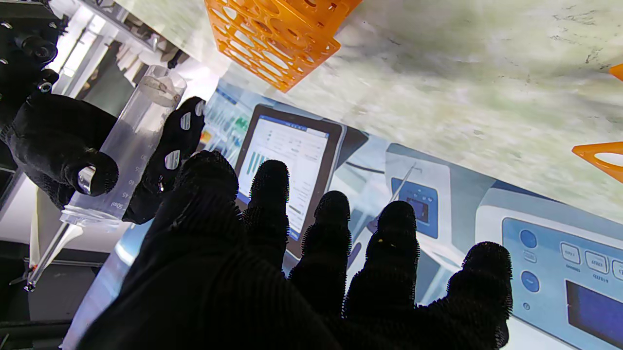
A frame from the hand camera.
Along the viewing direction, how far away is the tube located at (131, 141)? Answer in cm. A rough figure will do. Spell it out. eighteen centimetres
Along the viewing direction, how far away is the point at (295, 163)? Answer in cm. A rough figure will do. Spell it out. eighty-two centimetres
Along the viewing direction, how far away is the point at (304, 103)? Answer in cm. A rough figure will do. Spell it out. sixty-one centimetres
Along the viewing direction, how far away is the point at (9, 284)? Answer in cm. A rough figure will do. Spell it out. two hundred sixty centimetres
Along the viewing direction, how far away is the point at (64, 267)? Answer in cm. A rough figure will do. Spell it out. three hundred thirty-three centimetres
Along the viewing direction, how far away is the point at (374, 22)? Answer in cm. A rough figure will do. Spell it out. twenty-one centimetres
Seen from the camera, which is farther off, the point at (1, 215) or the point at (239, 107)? the point at (1, 215)
